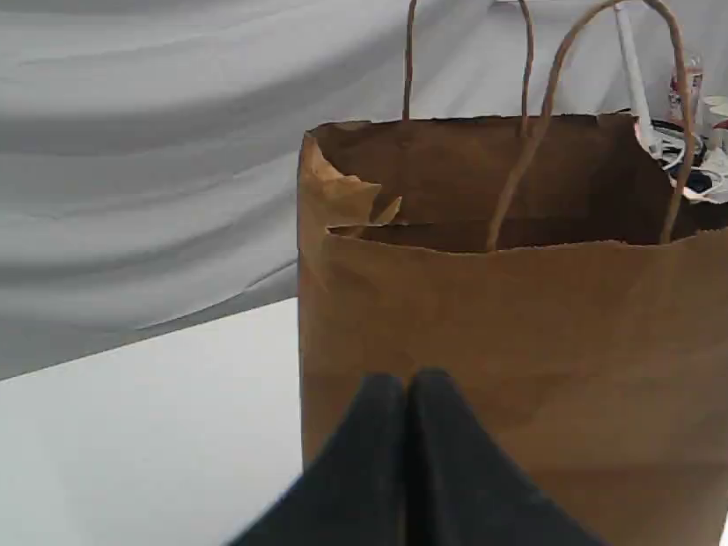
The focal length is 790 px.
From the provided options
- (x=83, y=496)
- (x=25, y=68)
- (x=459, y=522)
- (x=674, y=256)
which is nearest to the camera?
(x=459, y=522)

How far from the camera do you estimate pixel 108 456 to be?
2.034ft

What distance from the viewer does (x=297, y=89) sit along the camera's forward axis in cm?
138.5

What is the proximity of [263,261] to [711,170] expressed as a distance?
3.021 feet

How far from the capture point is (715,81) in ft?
6.278

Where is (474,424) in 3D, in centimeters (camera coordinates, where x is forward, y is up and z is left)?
(10.0, -1.9, -1.4)

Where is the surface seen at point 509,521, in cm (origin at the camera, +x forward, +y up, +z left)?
(7.7, -2.4, -1.4)

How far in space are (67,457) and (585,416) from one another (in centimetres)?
43.6

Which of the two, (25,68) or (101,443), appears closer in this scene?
(101,443)

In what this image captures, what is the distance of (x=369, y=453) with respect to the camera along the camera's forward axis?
0.091 meters

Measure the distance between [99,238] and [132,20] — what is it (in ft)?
1.206

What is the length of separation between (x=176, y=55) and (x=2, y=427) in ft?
2.526

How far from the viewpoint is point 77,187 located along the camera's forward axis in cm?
130.4

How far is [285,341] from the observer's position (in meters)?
0.760

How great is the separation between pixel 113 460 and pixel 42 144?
78.0 centimetres

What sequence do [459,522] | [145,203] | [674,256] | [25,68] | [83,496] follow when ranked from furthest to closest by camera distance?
[145,203] → [25,68] → [83,496] → [674,256] → [459,522]

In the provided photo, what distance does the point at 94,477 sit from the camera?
0.600 meters

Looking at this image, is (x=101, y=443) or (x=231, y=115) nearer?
(x=101, y=443)

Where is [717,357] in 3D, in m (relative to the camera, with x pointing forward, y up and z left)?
(0.337, -0.036, -0.151)

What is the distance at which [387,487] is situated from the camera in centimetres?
8.4

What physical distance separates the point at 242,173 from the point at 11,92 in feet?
1.287

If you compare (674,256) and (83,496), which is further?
(83,496)

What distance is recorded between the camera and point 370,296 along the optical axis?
31.6 cm
